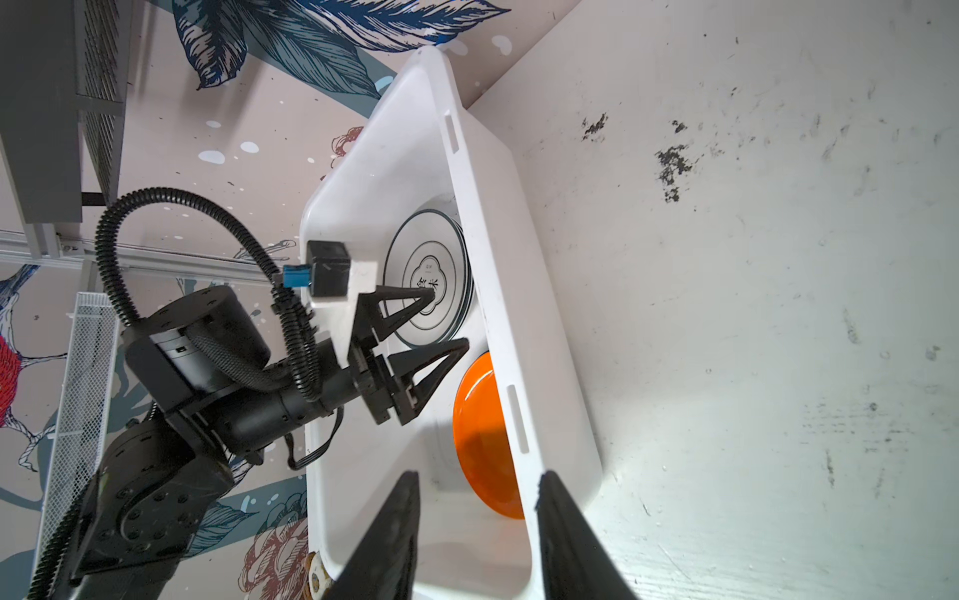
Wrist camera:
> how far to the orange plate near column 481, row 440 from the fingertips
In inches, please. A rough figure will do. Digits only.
12
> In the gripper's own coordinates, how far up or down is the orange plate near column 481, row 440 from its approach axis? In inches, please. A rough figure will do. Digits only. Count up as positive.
-9
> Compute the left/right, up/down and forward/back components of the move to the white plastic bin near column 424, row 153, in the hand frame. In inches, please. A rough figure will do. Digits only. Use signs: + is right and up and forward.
[-2, 2, 15]
